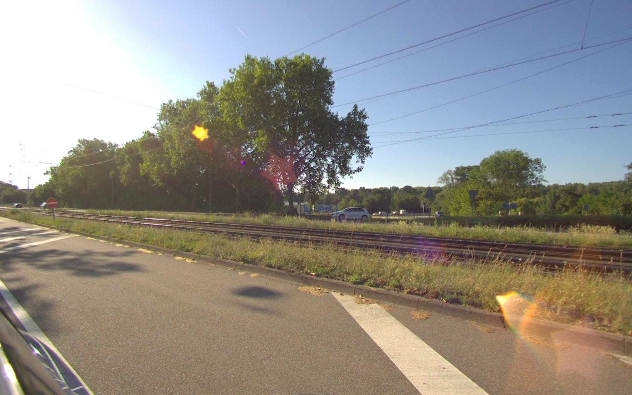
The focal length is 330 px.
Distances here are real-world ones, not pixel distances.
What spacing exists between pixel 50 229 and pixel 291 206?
25.8 metres

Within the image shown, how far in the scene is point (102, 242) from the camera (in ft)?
40.6

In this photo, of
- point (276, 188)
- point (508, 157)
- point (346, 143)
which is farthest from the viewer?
point (508, 157)

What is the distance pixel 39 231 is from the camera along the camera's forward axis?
1824 centimetres

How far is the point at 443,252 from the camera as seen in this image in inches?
341

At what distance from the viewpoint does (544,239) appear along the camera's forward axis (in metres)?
10.9

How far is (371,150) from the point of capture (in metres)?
35.9

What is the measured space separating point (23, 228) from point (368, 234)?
68.3 ft

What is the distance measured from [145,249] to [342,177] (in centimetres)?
3391

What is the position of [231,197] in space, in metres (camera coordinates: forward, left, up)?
(56.49, 13.63, -0.19)

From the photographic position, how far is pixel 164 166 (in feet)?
188

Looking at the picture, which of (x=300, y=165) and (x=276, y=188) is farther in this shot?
(x=276, y=188)

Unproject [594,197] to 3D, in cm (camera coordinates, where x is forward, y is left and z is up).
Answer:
(5382, -4649, -8)

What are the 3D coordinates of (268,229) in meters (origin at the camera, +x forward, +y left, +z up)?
(17.65, 2.28, -1.74)

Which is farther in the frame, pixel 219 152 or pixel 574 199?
pixel 574 199

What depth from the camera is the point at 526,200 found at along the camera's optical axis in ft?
211

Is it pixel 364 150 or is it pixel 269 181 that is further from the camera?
pixel 269 181

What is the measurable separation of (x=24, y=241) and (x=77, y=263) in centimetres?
773

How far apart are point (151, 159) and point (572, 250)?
186ft

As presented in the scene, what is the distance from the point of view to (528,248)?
9960 millimetres

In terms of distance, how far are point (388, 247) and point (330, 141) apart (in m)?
33.7

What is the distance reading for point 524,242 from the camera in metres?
10.9

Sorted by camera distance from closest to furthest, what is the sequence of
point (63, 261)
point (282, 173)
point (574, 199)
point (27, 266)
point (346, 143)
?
point (27, 266)
point (63, 261)
point (346, 143)
point (282, 173)
point (574, 199)
